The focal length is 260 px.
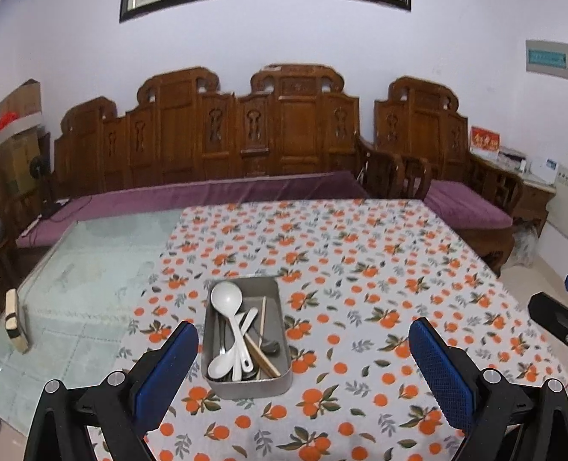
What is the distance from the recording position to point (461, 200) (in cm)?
112.8

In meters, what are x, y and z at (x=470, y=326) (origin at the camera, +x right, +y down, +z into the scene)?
(0.356, 0.181, 0.386)

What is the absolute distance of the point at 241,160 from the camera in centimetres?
142.0

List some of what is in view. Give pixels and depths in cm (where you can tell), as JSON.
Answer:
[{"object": "dark spoon", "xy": [271, 346], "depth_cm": 36.7}, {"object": "large white ladle", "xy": [227, 297], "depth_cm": 44.3}, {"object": "grey metal tray", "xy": [270, 309], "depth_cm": 45.8}, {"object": "orange-print tablecloth", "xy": [368, 308], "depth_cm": 45.5}, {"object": "small wooden block", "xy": [14, 321]}]

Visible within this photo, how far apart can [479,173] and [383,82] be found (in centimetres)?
82.6

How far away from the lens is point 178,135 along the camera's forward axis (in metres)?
1.37

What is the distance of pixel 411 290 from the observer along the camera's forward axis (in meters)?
0.49

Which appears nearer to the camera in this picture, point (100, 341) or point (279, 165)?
point (100, 341)

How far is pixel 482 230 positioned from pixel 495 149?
0.91 m

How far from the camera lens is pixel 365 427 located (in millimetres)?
262

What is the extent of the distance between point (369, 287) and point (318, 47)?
138.1 centimetres

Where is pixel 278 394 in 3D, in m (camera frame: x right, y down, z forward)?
(-0.011, 0.225, 0.313)

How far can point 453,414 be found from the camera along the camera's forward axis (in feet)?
0.19

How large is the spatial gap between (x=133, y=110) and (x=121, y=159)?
31.2 cm

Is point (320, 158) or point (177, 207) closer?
point (177, 207)

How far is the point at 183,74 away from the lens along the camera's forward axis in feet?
4.09

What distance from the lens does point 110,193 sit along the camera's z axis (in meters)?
1.38

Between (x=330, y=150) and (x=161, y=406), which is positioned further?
(x=330, y=150)
